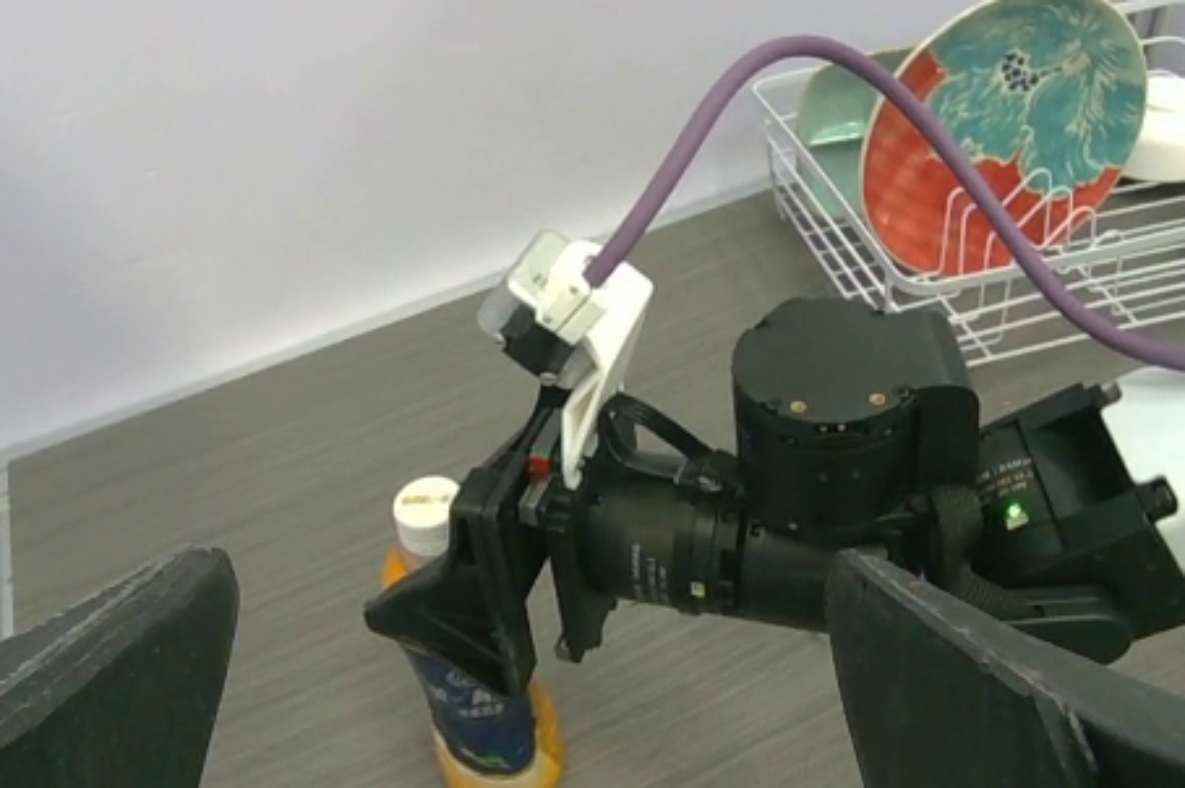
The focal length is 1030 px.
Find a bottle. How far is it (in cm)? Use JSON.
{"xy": [492, 726], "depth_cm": 48.4}
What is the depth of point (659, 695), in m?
0.587
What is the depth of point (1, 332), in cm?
78.5
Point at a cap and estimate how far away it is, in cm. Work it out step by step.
Location: (426, 504)
Edge pixels: (413, 558), (429, 476)
Size in the image = sqrt((429 - 413)**2 + (558 - 476)**2) = 84 px
Real size ~ 3.4 cm
Distance from the camera = focal length * real size / size in the image = 1030 * 3.4 / 84 = 41.7 cm
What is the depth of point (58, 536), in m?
0.744
